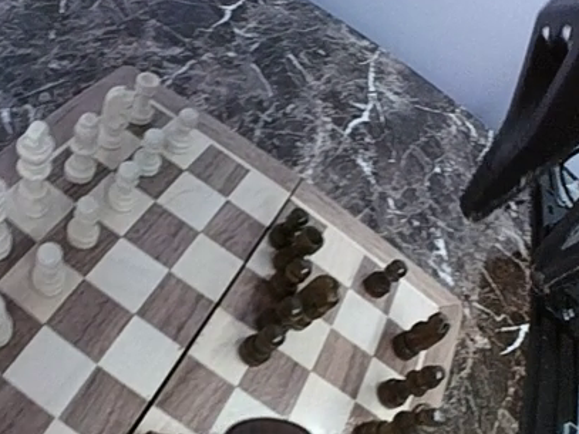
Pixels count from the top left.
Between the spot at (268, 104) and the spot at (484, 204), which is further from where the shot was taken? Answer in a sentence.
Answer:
Of the spot at (484, 204) and the spot at (268, 104), the more distant from the viewpoint is the spot at (268, 104).
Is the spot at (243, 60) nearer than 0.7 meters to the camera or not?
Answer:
Yes
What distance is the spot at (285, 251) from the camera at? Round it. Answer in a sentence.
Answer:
Relative to the camera, the spot at (285, 251) sits at a depth of 0.26 meters.
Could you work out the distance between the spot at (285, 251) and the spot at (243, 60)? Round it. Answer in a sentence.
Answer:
The actual distance between the spot at (285, 251) and the spot at (243, 60) is close to 0.22 meters.
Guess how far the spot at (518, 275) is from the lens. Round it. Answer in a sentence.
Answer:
In this image, the depth of the spot at (518, 275) is roughly 0.42 meters.
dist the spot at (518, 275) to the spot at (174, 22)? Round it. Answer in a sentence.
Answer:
The Euclidean distance from the spot at (518, 275) to the spot at (174, 22) measures 0.39 meters.
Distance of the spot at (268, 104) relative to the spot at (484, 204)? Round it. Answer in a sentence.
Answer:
The spot at (484, 204) and the spot at (268, 104) are 0.27 meters apart.
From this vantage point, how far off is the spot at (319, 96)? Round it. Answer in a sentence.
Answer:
The spot at (319, 96) appears at a camera distance of 0.43 meters.
